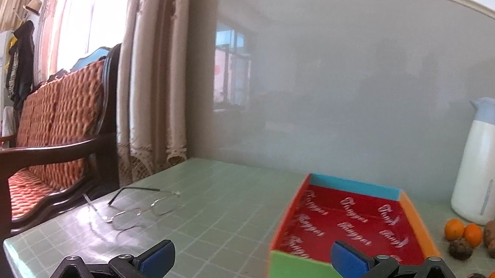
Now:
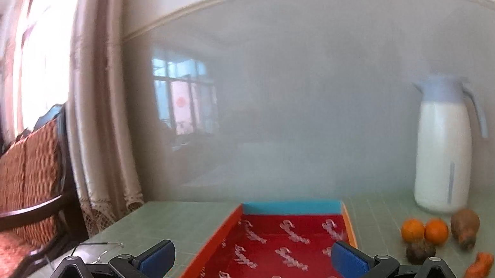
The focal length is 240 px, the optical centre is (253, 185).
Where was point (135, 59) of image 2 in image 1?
[201, 14]
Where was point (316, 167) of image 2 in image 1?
[369, 155]
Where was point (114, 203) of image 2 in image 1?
[154, 153]
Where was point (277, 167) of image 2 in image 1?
[332, 147]
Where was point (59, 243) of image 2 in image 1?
[83, 187]
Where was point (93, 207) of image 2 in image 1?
[132, 154]
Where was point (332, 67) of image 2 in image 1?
[401, 67]
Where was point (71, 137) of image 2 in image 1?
[120, 80]
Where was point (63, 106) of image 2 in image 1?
[113, 49]
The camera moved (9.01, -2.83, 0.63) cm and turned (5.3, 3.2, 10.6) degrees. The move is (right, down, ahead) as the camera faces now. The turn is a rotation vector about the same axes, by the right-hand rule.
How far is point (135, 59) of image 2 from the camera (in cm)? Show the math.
Match in image 1: (201, 14)
Lens distortion: too large to triangulate
Depth ~ 60.7 cm
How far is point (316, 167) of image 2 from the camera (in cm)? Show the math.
Match in image 1: (369, 155)
Lens distortion: too large to triangulate
Depth ~ 54.1 cm
